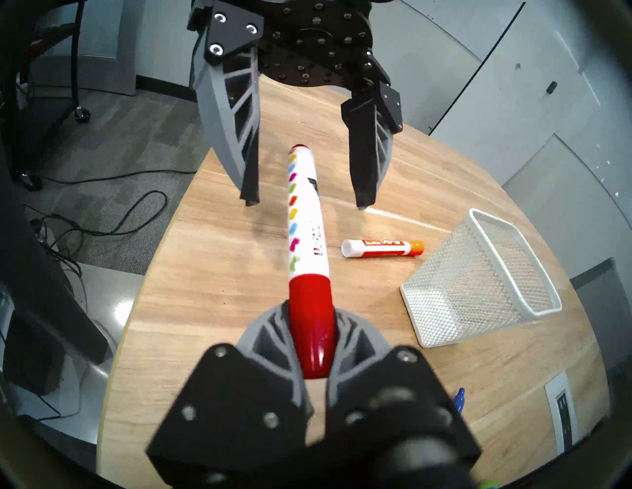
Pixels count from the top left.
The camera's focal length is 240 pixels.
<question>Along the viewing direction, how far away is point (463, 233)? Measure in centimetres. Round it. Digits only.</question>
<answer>18</answer>
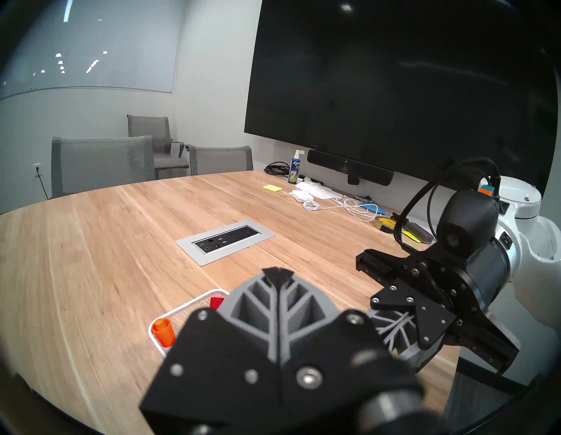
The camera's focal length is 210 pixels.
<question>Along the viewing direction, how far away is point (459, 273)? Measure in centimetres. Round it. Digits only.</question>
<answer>12</answer>
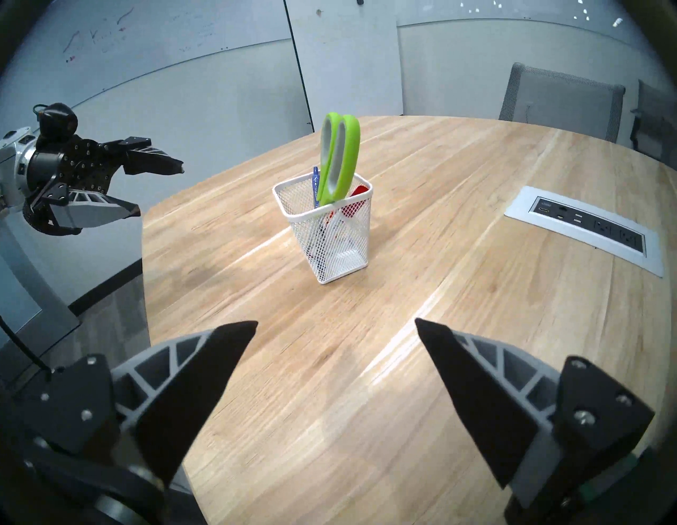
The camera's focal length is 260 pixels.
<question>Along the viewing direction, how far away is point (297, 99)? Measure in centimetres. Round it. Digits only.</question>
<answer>209</answer>
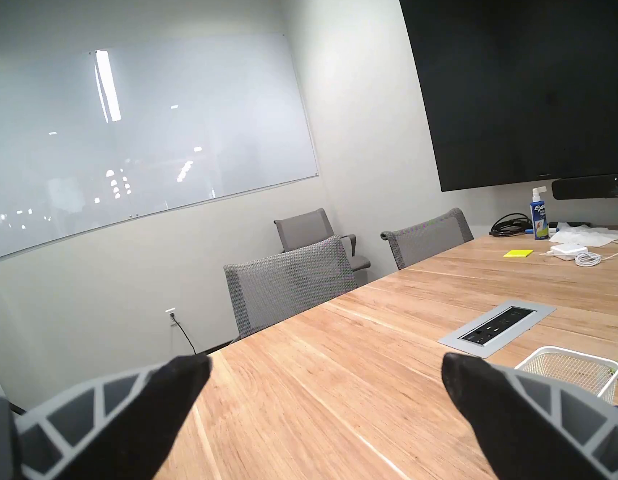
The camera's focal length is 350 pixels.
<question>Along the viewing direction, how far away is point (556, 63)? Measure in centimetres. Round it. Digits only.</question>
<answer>105</answer>
